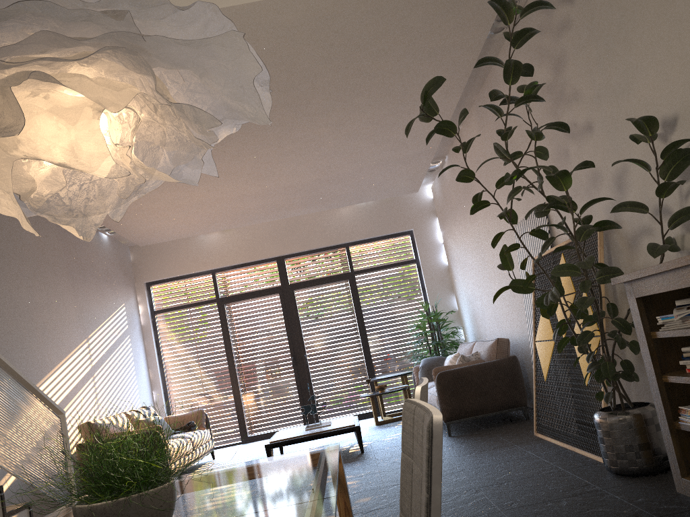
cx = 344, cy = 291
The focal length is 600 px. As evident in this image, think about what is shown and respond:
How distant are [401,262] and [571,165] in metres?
5.51

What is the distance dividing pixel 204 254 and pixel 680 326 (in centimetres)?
807

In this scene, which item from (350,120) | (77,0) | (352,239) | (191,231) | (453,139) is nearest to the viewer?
(77,0)

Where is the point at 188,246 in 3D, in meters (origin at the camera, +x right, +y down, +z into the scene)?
(-2.60, -0.74, 9.92)

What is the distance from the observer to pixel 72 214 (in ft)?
5.42

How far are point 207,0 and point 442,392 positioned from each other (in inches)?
170

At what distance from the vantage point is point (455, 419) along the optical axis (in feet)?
20.8

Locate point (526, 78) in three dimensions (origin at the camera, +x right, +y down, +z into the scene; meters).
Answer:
(1.55, -1.82, 5.10)

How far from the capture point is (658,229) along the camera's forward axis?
3.57m

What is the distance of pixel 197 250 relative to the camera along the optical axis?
9912mm

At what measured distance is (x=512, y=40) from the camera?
3816 mm

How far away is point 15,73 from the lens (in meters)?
1.22

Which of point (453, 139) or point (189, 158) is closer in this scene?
point (189, 158)

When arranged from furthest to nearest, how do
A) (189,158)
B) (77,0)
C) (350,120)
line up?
(350,120), (189,158), (77,0)

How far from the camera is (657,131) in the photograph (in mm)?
3384

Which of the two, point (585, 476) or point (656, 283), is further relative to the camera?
point (585, 476)

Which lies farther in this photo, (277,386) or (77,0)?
(277,386)

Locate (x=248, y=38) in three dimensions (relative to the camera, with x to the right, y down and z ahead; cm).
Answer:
(-69, -183, 431)

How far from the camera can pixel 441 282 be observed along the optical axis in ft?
32.4

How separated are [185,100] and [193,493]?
1.17 meters

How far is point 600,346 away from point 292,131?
380 cm

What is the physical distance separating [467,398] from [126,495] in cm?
537

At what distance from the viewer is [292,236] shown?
32.6 feet
